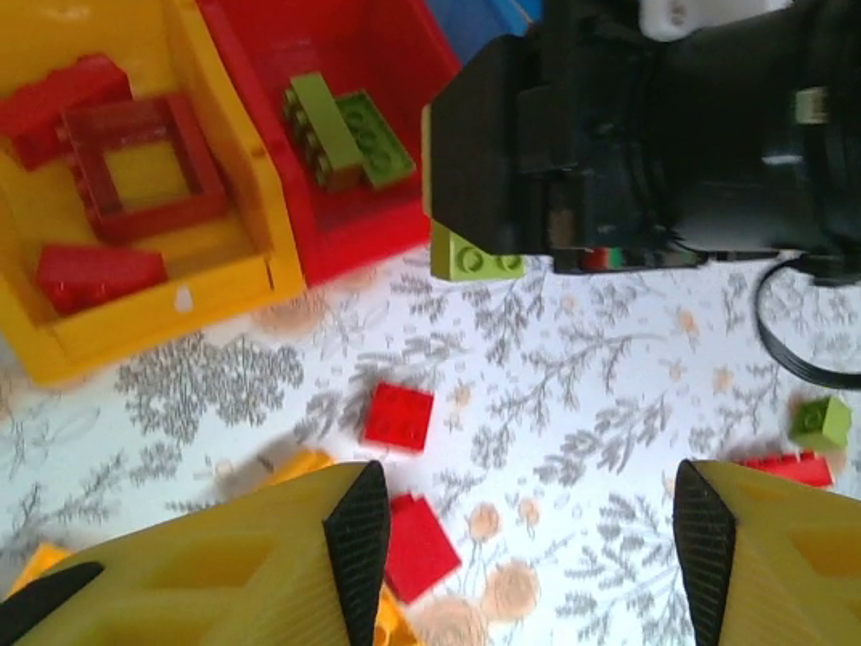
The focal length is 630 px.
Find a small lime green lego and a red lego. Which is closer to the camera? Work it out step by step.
Small lime green lego: at (823, 421), depth ≈ 42.0 cm
Red lego: at (93, 82), depth ≈ 31.8 cm
Compare the depths: 31.8 < 42.0
Answer: red lego
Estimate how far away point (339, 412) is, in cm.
33.5
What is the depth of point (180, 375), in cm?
31.2
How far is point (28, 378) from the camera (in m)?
0.288
